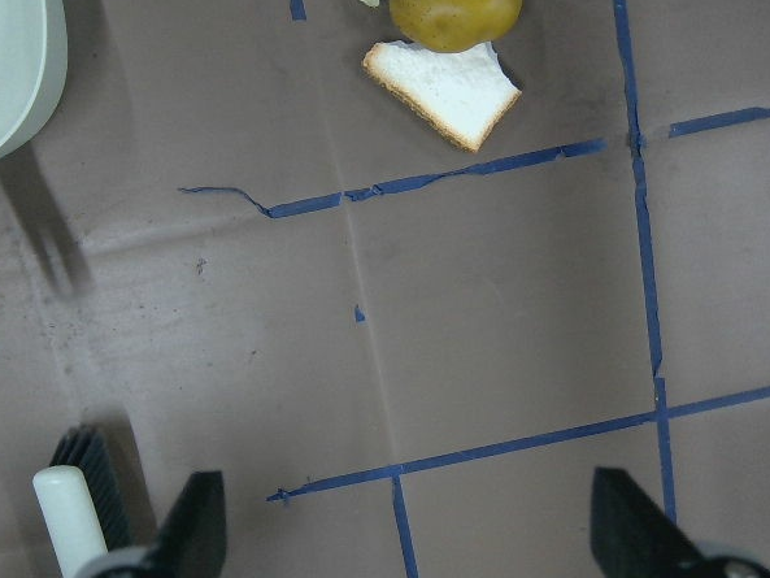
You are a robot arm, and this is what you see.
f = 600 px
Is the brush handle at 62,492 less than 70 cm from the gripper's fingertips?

yes

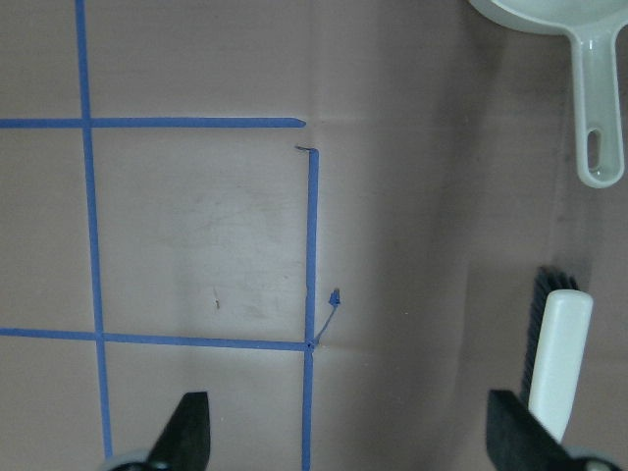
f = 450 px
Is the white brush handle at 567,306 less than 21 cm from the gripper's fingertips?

no

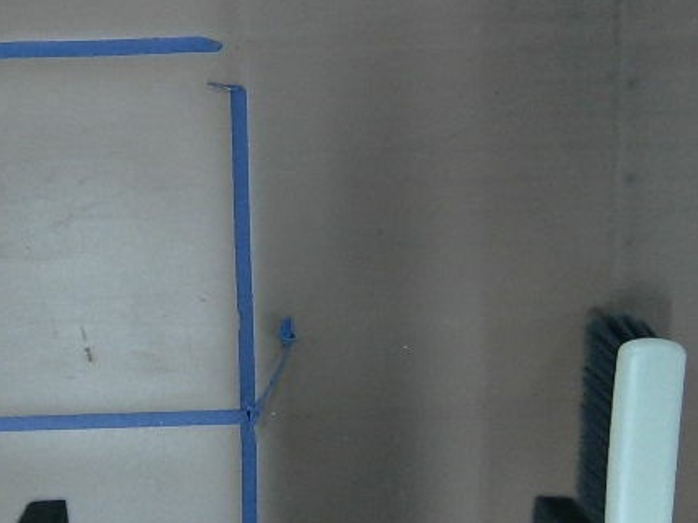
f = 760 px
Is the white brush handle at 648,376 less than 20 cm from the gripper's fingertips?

no

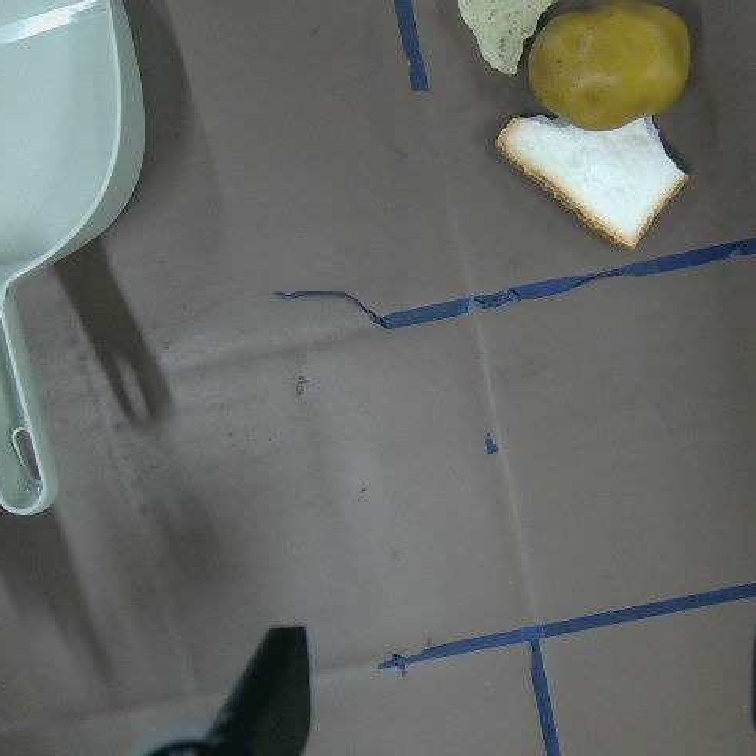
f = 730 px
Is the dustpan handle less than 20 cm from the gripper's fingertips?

no

